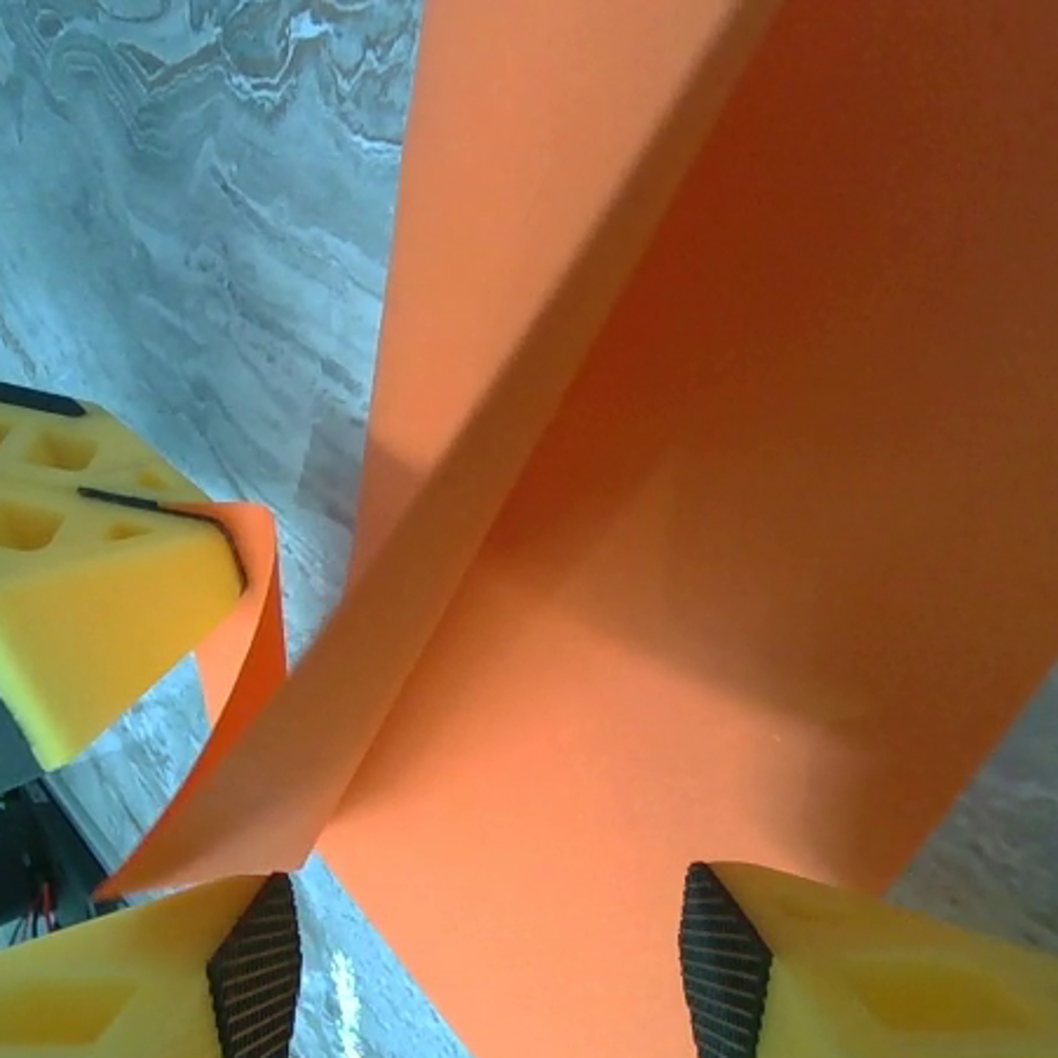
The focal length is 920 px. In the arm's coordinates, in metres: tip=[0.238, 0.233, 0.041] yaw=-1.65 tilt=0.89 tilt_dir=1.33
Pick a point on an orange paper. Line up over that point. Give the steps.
Orange paper: pixel (796, 392)
Going straight down, the gripper lands at: (682, 801)
Offset right in the image: about 0.011 m
Offset up in the image: about 0.051 m
Image right, in the arm's axes = (cos(yaw), sin(yaw)) = (cos(-1.65), sin(-1.65)) = (-0.079, -0.997)
Image up, in the arm's axes = (-sin(yaw), cos(yaw)) = (0.997, -0.079)
Move = offset right * image right + offset up * image up = 0.011 * (-0.079, -0.997) + 0.051 * (0.997, -0.079) = (0.050, -0.015) m
New position = tip + move = (0.238, 0.233) + (0.050, -0.015) = (0.288, 0.218) m
Length of the move = sqrt(0.050^2 + (-0.015)^2) = 0.052 m
Lined up before the move (within 0.02 m)? 0.052 >= 0.02, so no
